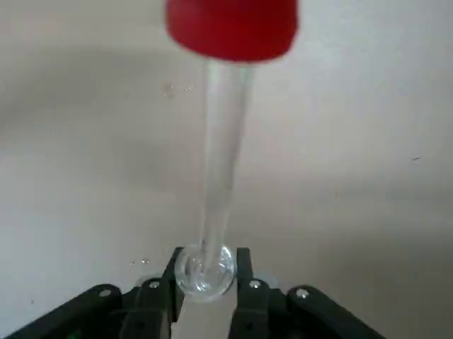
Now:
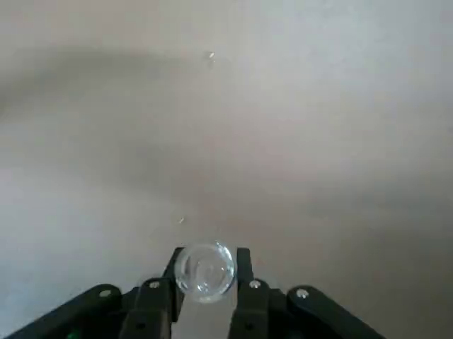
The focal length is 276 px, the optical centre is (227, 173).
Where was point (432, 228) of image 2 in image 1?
[398, 260]
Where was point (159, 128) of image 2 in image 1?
[119, 165]
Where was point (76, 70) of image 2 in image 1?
[32, 107]
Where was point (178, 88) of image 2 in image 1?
[139, 123]
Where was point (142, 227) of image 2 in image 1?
[103, 270]
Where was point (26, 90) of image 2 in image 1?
out of view
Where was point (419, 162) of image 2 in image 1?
[384, 193]
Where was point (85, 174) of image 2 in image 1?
[43, 216]
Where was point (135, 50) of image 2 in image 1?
[94, 84]
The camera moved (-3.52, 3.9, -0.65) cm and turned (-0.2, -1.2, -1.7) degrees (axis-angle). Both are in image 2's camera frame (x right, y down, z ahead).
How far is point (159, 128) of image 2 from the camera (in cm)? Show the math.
Match in image 1: (119, 165)
Lens distortion: small
With the camera's turn undone = (119, 165) rotated by (0.2, 1.2, 1.7) degrees = (126, 161)
Disparity in x = 126 - 159 = -33 px
Pixels from centre = 126 - 227 = -101 px
Depth = (focal length * move right - pixels from centre * move ahead) / disparity = (276 * (-3.52) - (-101) * (-0.65)) / (-33) = (-971.52 - 65.65) / (-33) = -1037.17 / (-33) = 31.4 cm
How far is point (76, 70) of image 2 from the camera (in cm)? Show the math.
Match in image 1: (32, 107)
Lens distortion: small
With the camera's turn undone = (32, 107) rotated by (0.2, 1.2, 1.7) degrees = (42, 101)
Disparity in x = 42 - 76 = -34 px
Pixels from centre = 42 - 227 = -185 px
Depth = (focal length * move right - pixels from centre * move ahead) / disparity = (276 * (-3.52) - (-185) * (-0.65)) / (-34) = (-971.52 - 120.25) / (-34) = -1091.77 / (-34) = 32.1 cm
